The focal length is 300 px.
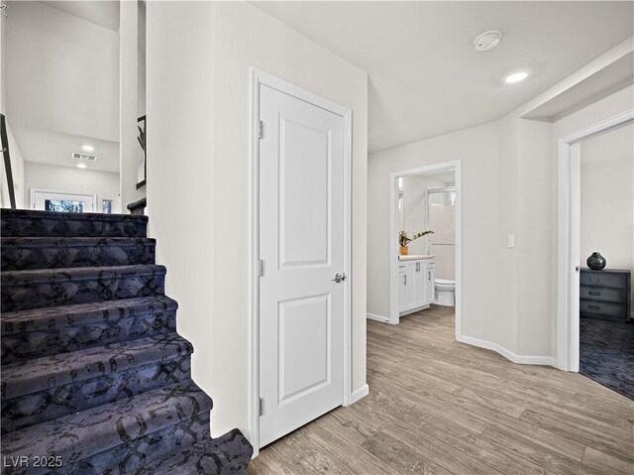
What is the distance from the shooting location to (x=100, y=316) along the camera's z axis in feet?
5.38

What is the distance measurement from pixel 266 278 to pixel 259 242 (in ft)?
0.71

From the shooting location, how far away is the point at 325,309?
2086mm

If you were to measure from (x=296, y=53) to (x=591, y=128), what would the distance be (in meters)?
2.55

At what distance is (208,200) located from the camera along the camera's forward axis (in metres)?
1.58

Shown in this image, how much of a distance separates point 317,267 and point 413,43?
5.47ft

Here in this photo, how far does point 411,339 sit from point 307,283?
7.62 ft

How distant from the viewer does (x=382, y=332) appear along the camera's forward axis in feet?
13.0

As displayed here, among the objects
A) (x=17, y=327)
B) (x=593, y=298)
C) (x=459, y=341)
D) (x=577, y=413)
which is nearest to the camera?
(x=17, y=327)

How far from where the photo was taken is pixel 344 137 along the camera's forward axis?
7.29 feet

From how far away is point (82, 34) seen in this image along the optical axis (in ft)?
13.1

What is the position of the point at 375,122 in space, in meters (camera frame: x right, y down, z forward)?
(0.69, -1.34, 3.49)

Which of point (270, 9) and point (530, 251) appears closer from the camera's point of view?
point (270, 9)

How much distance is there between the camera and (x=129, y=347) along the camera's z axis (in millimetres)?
1622

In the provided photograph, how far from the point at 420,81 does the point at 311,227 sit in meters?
1.67

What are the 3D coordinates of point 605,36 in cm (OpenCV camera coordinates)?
(186, -129, 192)

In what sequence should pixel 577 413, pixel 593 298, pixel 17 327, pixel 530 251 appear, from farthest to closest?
pixel 593 298
pixel 530 251
pixel 577 413
pixel 17 327

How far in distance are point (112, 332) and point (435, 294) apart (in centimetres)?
520

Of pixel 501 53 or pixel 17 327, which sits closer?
pixel 17 327

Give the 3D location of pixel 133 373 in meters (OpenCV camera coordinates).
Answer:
(-0.93, 0.69, 1.52)

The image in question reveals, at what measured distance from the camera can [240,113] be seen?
1653 millimetres

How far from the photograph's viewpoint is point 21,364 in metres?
1.42

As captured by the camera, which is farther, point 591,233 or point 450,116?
point 591,233
